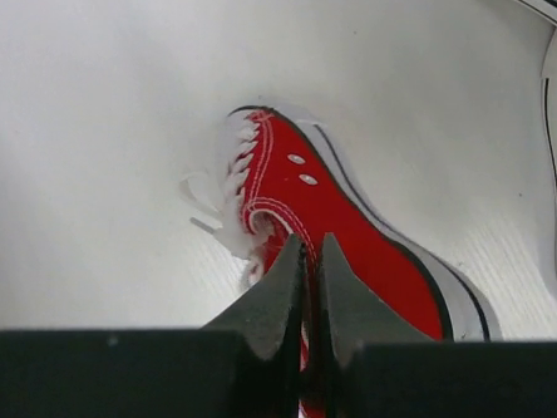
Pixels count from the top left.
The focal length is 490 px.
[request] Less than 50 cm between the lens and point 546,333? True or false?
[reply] true
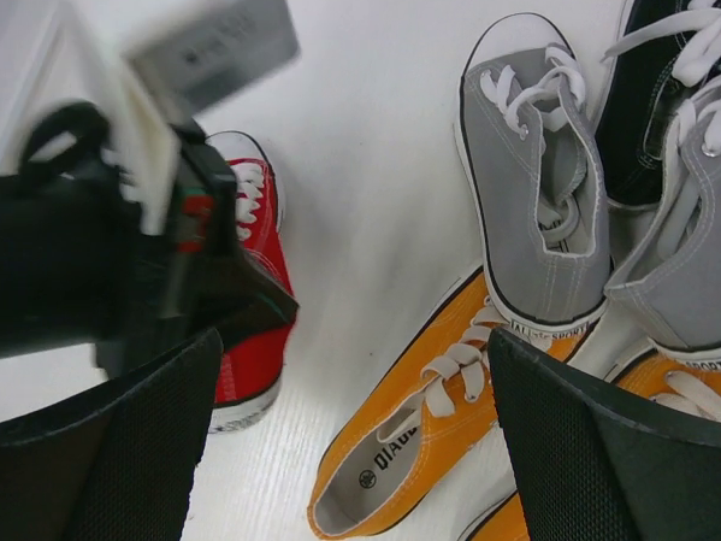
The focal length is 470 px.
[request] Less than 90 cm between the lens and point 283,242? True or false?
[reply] true
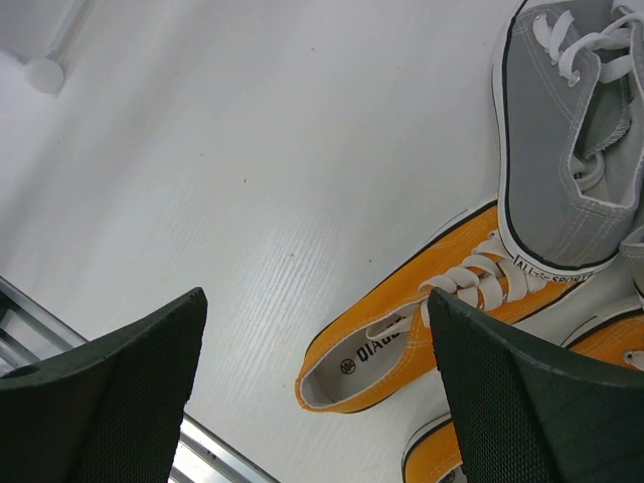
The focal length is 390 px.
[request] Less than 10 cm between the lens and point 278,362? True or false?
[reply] false
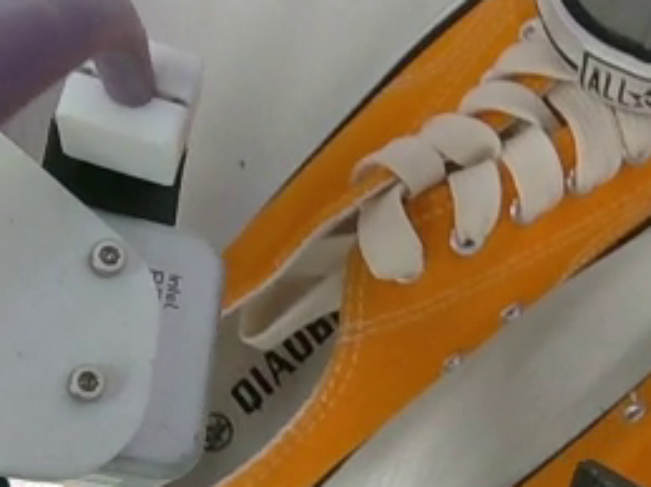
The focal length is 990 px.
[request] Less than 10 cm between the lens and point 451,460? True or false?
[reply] false
